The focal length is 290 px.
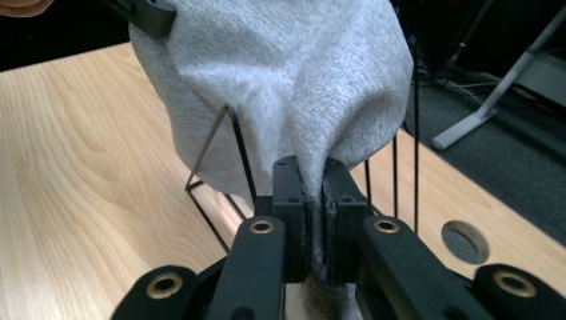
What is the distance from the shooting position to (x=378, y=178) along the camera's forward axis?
1.149 feet

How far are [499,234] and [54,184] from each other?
482mm

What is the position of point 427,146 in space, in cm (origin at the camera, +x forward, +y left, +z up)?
(130.6, -65.6, 6.2)

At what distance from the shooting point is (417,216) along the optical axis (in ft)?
1.03

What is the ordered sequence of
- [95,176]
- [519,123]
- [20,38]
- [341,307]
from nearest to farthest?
1. [341,307]
2. [95,176]
3. [20,38]
4. [519,123]

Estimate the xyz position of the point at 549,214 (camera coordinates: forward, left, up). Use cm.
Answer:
(113.3, -104.8, -21.4)

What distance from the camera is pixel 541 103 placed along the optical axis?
60.99 inches

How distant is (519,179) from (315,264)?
5.018 feet

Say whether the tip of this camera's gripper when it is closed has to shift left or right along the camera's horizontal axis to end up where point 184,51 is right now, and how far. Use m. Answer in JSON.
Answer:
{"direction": "left", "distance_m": 0.065}

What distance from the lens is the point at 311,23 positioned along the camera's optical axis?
15.4cm

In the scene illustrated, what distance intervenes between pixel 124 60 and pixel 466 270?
1.742 feet

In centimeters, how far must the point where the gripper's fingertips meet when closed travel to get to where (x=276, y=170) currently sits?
1.9

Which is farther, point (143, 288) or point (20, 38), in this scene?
point (20, 38)

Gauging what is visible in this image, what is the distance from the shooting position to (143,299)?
0.05 m

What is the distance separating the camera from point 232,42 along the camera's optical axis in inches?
6.28

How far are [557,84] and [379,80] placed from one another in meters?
1.57

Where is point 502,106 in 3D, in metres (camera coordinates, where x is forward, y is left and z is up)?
(1.567, -1.198, 0.293)

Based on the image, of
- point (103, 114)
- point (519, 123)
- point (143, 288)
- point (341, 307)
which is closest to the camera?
point (143, 288)

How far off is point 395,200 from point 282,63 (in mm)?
232

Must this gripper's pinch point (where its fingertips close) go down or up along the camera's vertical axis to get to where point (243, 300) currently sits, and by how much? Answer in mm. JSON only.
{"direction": "down", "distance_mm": 17}

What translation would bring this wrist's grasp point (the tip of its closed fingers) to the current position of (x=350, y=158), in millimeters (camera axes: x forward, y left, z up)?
(6, -19, 7)

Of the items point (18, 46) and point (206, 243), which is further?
point (18, 46)

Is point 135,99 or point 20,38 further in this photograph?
point 20,38

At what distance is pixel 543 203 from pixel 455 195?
1.19 m

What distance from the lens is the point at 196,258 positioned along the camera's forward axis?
0.27m

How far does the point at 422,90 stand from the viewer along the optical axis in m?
1.59

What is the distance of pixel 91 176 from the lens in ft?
1.03
